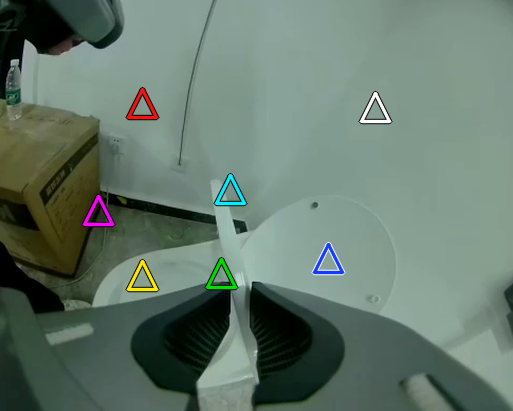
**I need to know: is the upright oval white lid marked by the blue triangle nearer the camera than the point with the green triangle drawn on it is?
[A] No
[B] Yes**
B

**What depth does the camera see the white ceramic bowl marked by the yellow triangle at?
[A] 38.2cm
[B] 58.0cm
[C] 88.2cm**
A

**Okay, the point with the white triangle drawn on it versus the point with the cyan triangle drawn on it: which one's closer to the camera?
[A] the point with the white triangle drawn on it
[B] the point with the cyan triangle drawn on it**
A

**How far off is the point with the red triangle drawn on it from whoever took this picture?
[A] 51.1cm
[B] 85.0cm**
A

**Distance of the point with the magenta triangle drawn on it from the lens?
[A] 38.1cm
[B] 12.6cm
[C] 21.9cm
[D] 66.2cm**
D

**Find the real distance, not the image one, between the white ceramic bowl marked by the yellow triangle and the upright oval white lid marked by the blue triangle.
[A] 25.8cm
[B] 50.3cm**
B

